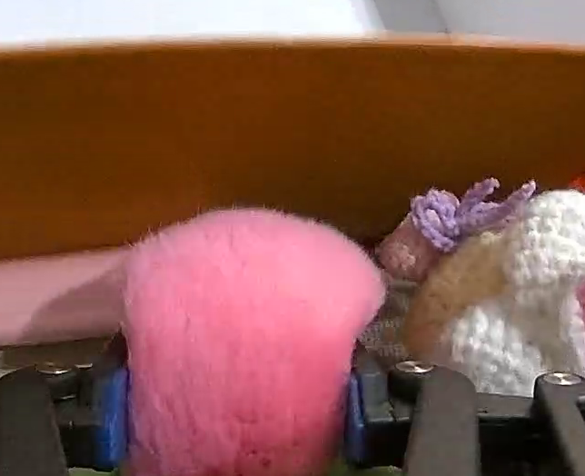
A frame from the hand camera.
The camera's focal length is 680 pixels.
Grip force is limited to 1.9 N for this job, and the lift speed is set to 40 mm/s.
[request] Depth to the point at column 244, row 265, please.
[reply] 12.7 cm
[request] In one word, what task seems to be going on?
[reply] Grasping
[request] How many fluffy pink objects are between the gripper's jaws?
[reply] Just one
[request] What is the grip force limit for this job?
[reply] The grip force limit is 1.9 N.
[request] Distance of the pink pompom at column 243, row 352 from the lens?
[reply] 11.6 cm
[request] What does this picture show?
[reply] A gripper's dark jaws are on either side of a fluffy pink object, with a crocheted item to the right and an orange-brown wall behind.
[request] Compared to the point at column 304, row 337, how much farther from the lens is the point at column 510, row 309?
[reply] 3.4 cm
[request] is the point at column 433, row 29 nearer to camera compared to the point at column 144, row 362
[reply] no
